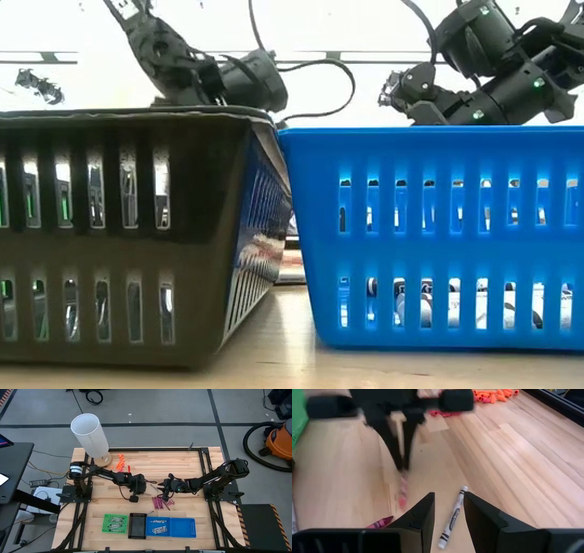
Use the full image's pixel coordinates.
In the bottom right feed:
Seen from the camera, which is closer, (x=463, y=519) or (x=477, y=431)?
(x=463, y=519)

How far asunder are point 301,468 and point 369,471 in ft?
0.357

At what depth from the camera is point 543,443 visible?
26.2cm

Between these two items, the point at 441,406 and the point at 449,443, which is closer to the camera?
the point at 441,406

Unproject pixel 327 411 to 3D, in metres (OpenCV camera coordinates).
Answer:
(-0.117, -0.065, 0.158)

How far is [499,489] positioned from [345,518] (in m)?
0.200

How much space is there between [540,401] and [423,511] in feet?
1.413

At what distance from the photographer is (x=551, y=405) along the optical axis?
1.107 feet

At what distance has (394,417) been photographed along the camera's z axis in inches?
12.16

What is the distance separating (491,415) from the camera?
12.58 inches

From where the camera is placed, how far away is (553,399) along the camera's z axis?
1.095 feet

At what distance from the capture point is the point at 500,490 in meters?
0.201

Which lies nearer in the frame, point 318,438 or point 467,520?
point 467,520

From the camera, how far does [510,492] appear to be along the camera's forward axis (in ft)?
0.651

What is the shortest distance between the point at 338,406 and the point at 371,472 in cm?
9.5

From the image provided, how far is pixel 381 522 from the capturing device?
168 mm

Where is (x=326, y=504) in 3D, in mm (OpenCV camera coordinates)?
(-141, 42, 188)
